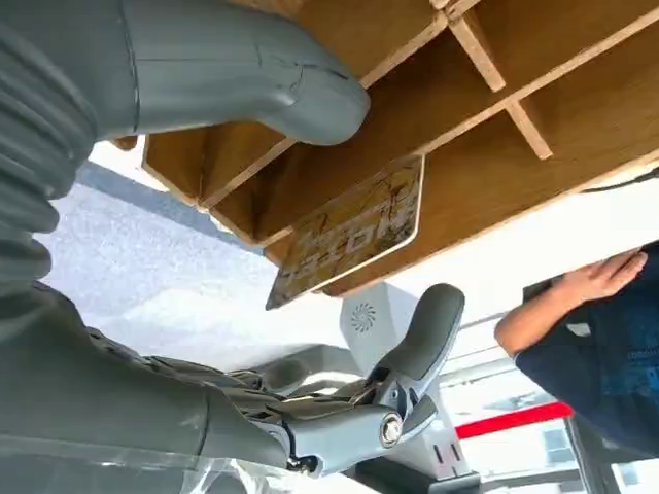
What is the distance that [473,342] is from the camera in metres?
3.158

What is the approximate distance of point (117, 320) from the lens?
2.520m

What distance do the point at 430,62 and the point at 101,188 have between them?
5.160ft

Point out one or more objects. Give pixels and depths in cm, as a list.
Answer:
- card (349,230): 14.3 cm

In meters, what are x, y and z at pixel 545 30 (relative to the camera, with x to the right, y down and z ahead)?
(0.059, -0.060, 0.118)

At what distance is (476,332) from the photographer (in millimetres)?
3043

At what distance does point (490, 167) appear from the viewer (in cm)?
15.0

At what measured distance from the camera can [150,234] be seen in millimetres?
1779

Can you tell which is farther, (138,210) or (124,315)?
(124,315)

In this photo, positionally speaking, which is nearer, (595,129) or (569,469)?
(595,129)

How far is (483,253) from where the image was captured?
48.5 cm

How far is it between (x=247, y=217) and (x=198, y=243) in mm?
1778

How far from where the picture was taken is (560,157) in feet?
0.437

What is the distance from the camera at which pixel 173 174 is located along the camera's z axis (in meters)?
0.154

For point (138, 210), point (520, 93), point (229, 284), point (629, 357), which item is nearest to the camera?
point (520, 93)

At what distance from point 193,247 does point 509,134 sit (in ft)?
6.136

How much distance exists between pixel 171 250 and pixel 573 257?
5.526 ft

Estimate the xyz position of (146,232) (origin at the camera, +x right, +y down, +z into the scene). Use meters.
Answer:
(-0.703, -0.058, 1.766)
